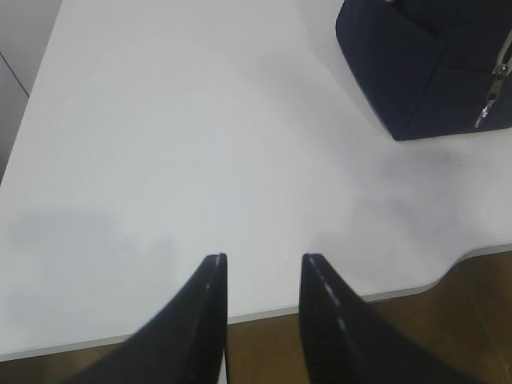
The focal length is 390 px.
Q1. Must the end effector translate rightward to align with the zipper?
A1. Yes

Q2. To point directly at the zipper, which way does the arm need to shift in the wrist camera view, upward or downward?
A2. up

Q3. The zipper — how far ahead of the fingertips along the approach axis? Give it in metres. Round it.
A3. 0.27

